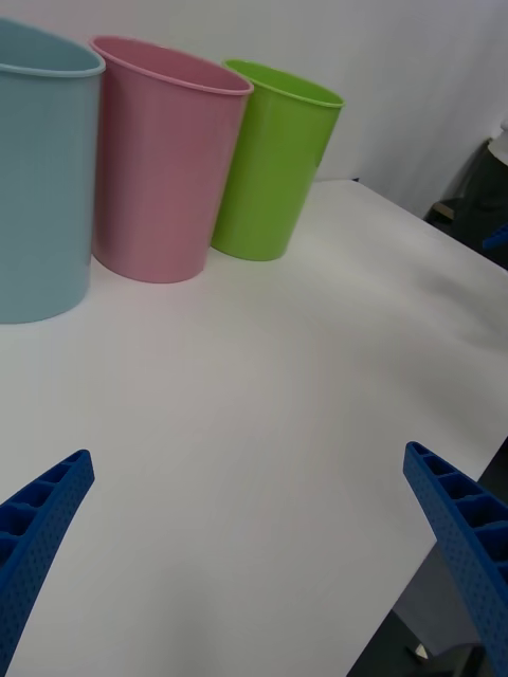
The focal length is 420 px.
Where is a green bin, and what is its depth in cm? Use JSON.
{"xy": [283, 134], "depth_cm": 49.4}
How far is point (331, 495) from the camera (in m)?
0.356
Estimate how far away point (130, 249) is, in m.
0.478
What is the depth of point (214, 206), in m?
0.489
